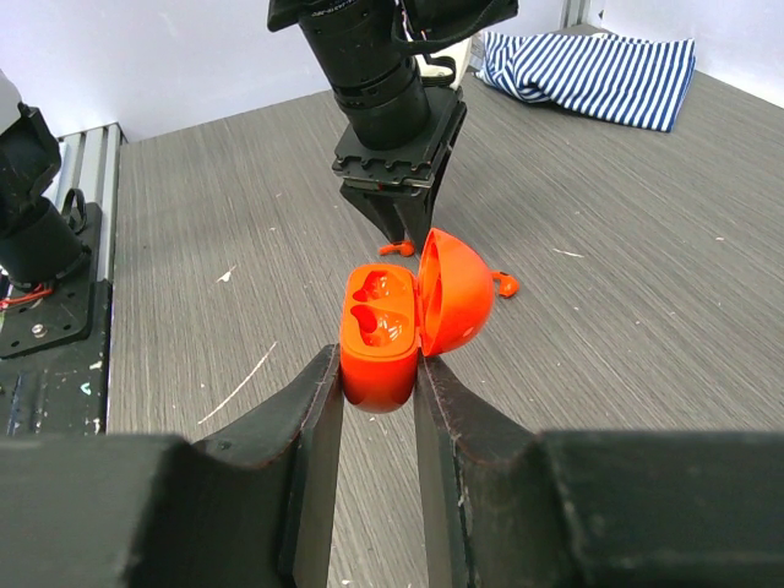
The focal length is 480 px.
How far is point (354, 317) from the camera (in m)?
0.13
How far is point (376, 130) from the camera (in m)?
0.32
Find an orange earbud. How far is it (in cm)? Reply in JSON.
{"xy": [507, 284], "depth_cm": 36.5}
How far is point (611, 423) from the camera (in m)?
0.29
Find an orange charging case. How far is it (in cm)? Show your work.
Location: (398, 312)
Endpoints: (342, 372), (471, 249)
Apparent span = √((471 - 342)² + (372 - 249)²) = 178 px
Real span ≈ 4.6 cm
Depth = focal length · real span / apparent span = 480 · 4.6 / 178 = 12.4 cm
